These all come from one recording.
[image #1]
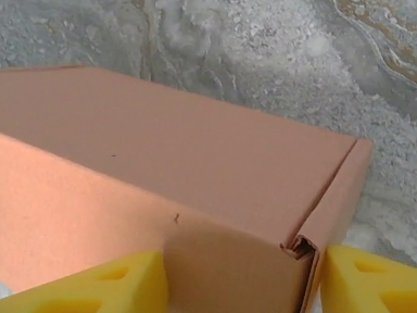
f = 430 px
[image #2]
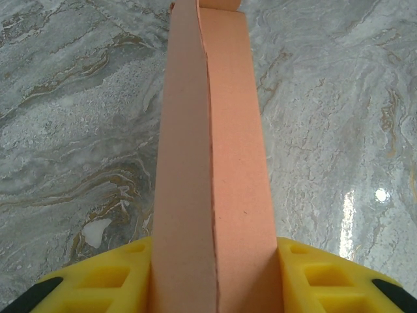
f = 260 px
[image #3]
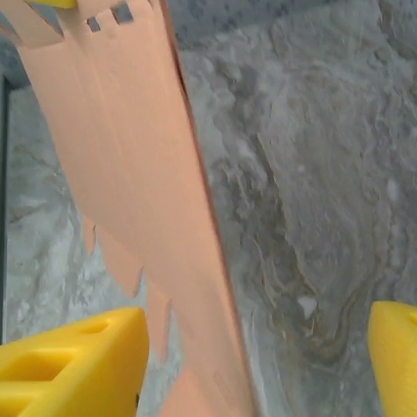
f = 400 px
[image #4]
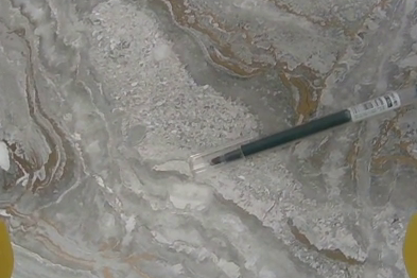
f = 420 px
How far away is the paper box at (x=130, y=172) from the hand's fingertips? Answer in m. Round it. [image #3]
0.10m
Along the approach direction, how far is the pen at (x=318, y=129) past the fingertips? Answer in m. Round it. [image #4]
0.12m
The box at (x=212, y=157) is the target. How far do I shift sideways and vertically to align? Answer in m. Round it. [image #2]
0.00m left, 0.04m up
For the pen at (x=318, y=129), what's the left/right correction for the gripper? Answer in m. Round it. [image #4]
0.06m right
